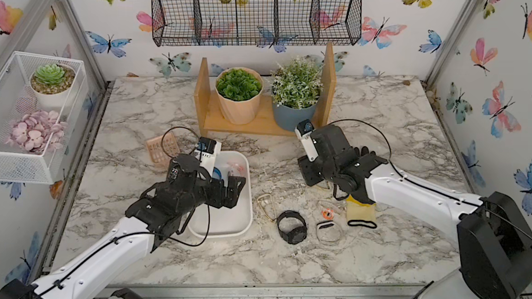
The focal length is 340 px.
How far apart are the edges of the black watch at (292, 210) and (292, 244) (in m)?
0.09
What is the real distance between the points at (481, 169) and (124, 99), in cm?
114.9
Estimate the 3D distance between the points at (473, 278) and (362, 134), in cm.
64.8
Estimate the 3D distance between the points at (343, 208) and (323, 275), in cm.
18.4
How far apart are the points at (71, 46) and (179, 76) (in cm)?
35.7
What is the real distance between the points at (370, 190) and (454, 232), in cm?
16.8
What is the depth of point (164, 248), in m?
0.87
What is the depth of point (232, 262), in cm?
84.9
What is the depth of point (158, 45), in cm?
96.0
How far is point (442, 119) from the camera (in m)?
1.19
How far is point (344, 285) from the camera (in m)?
0.83
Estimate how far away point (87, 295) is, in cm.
45.9
